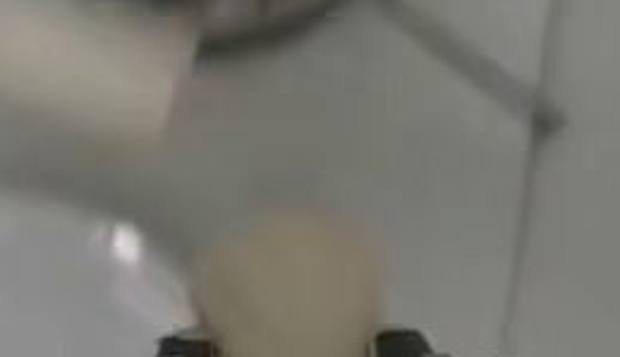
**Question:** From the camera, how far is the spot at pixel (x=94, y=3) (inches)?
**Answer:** About 11.6 inches.

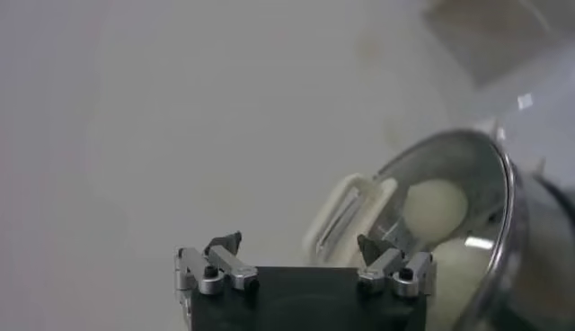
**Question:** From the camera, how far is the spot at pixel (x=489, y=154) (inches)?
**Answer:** About 11.2 inches.

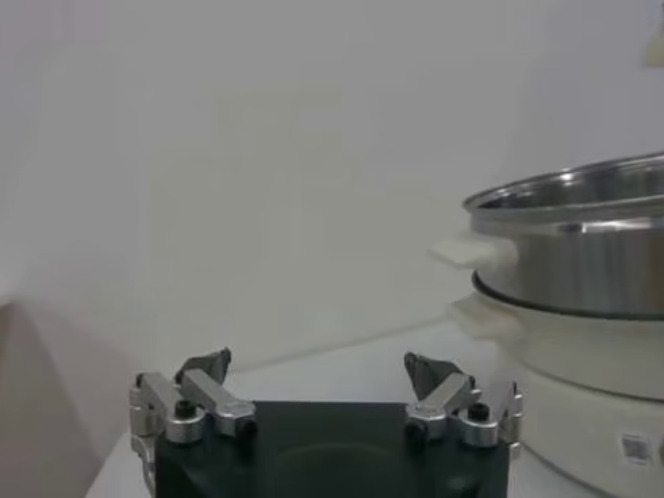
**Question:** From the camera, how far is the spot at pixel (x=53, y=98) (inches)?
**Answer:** About 24.0 inches.

